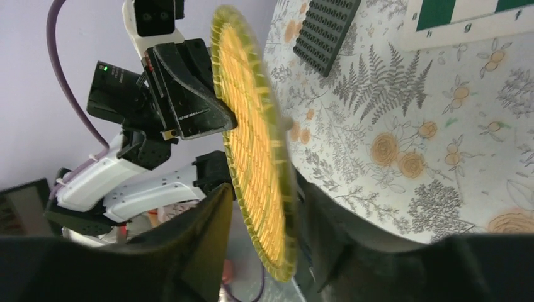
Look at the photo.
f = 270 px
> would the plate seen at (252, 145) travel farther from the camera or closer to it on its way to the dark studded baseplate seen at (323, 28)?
farther
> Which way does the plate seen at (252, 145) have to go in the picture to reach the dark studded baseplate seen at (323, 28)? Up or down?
up
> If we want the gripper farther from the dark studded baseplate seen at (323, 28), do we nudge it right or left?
left
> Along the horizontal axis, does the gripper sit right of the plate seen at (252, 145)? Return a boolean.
true
